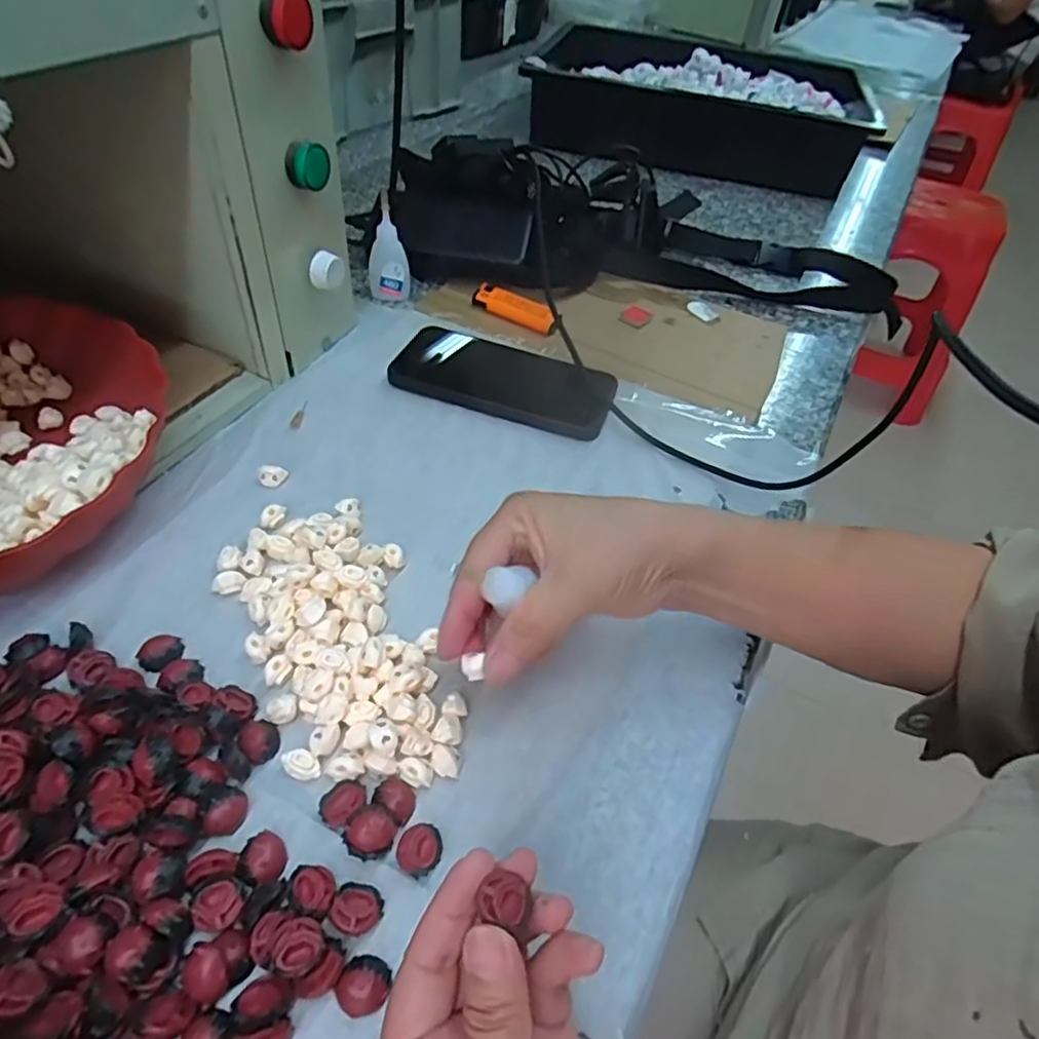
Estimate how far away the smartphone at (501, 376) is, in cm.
49.3
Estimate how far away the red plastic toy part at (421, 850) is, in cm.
27.4
